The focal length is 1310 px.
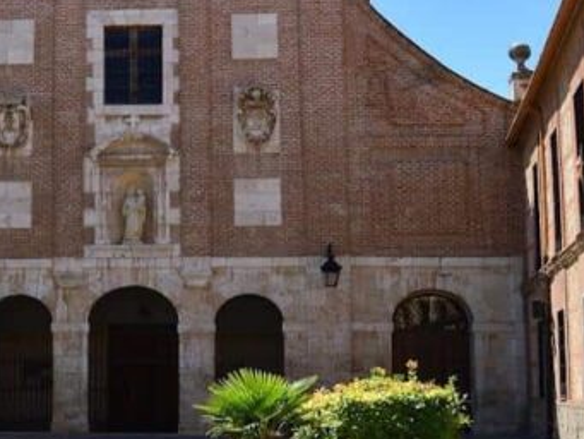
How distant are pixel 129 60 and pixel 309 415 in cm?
1870

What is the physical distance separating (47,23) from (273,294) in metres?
8.61

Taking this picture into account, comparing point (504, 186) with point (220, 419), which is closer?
point (220, 419)

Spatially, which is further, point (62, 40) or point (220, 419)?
point (62, 40)

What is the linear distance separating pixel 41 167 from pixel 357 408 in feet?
55.2

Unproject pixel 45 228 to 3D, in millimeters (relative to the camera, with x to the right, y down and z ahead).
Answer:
(-5865, 226, 30693)

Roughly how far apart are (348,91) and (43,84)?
290 inches

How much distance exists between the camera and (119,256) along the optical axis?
30727 millimetres

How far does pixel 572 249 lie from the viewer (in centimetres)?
2434

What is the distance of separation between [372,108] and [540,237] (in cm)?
523

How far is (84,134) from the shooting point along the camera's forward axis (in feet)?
102

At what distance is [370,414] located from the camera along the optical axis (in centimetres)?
1608

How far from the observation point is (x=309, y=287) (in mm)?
30623

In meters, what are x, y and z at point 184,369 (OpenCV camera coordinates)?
(-2.52, 3.49, 30.41)

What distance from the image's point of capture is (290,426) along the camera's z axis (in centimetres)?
1469

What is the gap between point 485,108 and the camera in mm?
31817

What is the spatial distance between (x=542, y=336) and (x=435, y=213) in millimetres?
3762

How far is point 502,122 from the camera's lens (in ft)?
104

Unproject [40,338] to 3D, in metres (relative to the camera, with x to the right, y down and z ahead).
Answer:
(-6.10, 2.89, 31.28)

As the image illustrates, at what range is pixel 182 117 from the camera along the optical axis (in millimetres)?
31345

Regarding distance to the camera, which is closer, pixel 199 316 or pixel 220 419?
pixel 220 419
